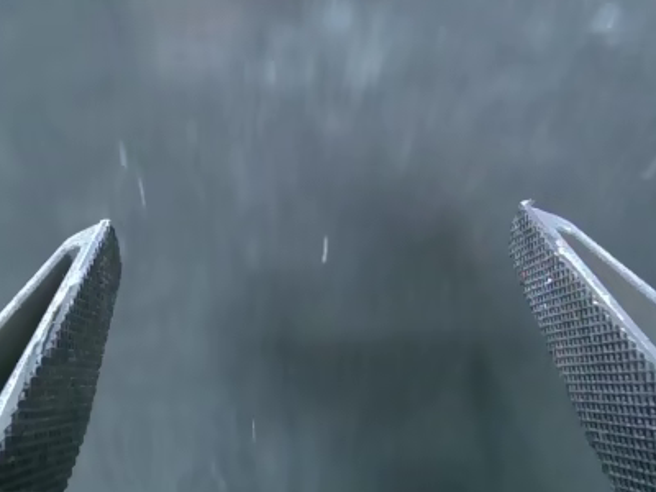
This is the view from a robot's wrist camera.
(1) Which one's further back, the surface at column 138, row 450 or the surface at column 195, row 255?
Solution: surface at column 195, row 255
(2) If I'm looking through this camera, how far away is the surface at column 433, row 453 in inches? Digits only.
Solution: 8.7
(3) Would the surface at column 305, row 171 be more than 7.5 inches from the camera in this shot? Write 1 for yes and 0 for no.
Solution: 1
